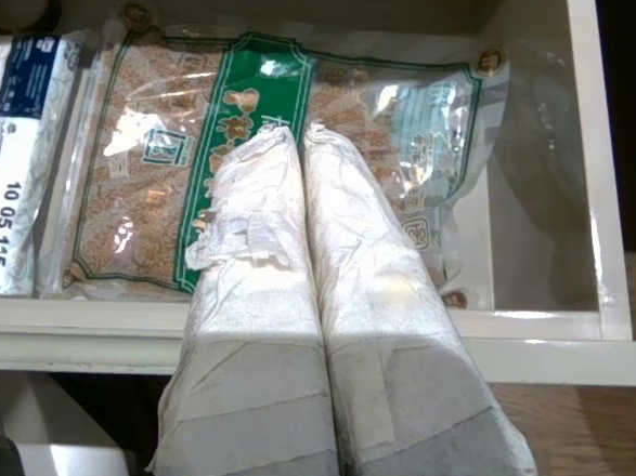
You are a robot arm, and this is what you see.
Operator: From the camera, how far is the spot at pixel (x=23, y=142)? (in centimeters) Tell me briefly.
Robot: The spot at pixel (x=23, y=142) sits 44.2 cm from the camera.
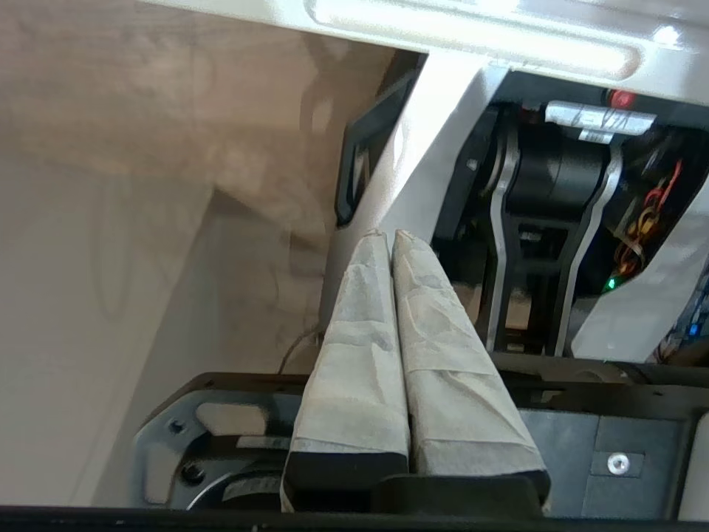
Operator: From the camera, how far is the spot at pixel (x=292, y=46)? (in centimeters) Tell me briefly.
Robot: The spot at pixel (x=292, y=46) sits 76.4 cm from the camera.
